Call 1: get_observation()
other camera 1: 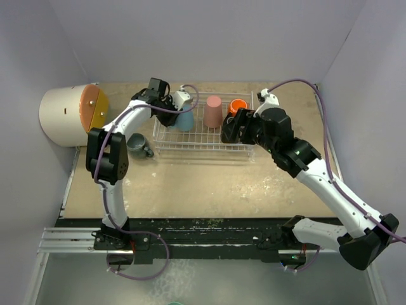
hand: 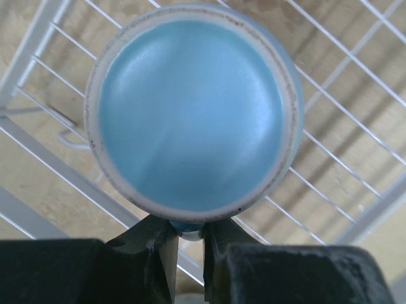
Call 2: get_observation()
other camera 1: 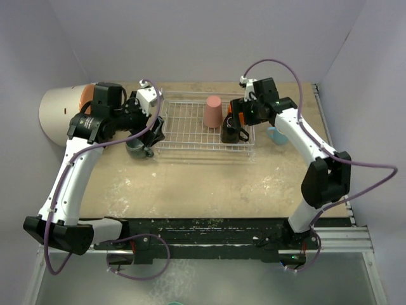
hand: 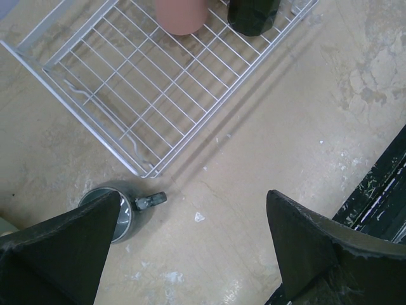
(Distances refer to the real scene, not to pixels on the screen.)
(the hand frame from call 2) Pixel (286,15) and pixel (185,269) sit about 49.2 cm from each other.
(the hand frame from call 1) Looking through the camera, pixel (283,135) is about 7.1 cm away.
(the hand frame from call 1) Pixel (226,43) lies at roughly 6.9 cm from the camera.
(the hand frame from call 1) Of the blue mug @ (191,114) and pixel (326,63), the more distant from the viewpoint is pixel (326,63).
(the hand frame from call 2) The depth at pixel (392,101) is 44.4 cm.
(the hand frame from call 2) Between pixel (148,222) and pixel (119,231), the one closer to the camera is pixel (119,231).
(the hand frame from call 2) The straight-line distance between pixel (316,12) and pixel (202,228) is 45.1 cm.
